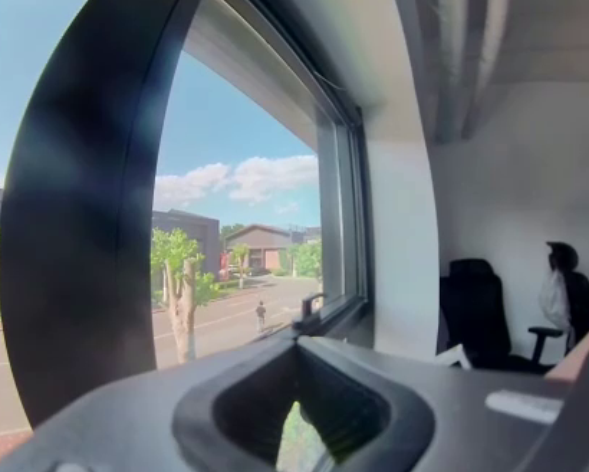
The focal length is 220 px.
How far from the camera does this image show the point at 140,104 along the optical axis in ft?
0.481

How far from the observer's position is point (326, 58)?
598mm

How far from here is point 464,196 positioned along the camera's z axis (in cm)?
139.6

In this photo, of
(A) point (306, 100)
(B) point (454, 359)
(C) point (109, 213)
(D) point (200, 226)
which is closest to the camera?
(C) point (109, 213)

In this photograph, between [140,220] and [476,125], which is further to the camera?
[476,125]

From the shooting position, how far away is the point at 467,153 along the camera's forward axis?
4.493ft

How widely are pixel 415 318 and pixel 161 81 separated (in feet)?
3.168

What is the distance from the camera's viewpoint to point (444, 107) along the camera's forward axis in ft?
3.469

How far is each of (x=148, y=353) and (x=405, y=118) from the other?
3.432 feet

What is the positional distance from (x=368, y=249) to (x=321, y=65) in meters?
0.680

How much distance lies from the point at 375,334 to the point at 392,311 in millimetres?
124

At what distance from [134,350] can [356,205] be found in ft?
2.687

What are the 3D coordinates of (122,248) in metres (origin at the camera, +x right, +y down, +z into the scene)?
(-0.131, 0.010, 0.139)

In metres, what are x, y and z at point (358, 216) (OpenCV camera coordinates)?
(0.250, -0.076, 0.831)

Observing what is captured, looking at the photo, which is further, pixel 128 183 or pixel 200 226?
pixel 200 226

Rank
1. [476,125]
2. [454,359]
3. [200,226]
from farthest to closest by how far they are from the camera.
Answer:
[476,125] > [200,226] > [454,359]

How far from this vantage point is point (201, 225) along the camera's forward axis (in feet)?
1.392

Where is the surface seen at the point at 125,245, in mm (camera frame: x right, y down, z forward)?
(-130, 8, 142)

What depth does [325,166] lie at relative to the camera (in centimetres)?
87.9

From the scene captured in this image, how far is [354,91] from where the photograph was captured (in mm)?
765

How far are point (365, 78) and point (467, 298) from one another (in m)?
1.405

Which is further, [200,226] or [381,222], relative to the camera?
[381,222]

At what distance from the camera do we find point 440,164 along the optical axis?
1.489 meters
